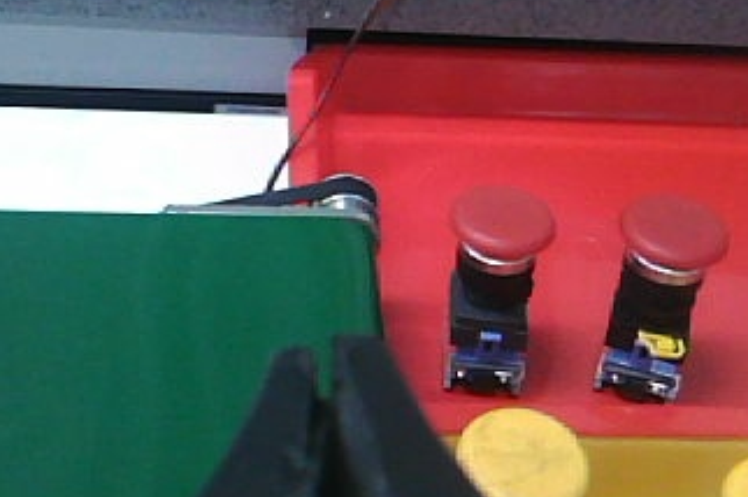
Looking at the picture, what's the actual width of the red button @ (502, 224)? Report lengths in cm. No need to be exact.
4
